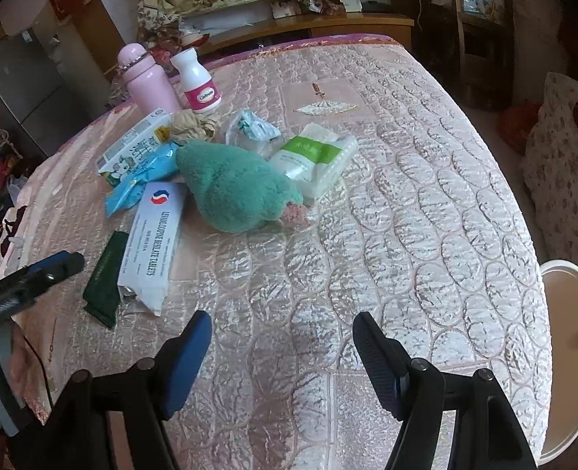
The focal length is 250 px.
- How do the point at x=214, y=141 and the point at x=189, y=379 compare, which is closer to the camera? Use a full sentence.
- In the depth comparison of the point at x=214, y=141 and the point at x=189, y=379, the closer one is the point at x=189, y=379.
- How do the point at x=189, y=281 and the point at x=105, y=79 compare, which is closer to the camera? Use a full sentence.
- In the depth comparison of the point at x=189, y=281 and the point at x=105, y=79, the closer one is the point at x=189, y=281.
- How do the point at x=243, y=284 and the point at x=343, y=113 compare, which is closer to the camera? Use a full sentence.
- In the depth comparison of the point at x=243, y=284 and the point at x=343, y=113, the closer one is the point at x=243, y=284.
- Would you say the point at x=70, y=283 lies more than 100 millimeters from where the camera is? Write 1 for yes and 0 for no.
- 1
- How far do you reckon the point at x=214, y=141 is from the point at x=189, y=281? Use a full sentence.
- The point at x=214, y=141 and the point at x=189, y=281 sit about 177 millimeters from each other.
